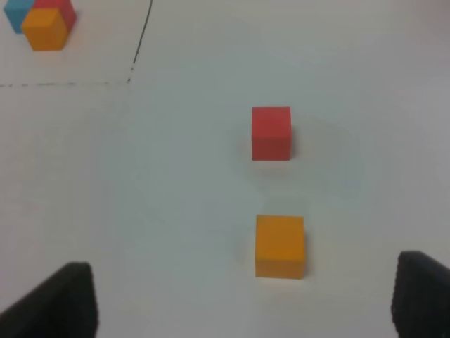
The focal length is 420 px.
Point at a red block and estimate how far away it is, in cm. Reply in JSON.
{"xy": [271, 121], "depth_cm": 42.5}
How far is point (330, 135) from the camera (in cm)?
46.3
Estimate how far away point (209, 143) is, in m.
0.467
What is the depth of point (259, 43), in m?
0.570
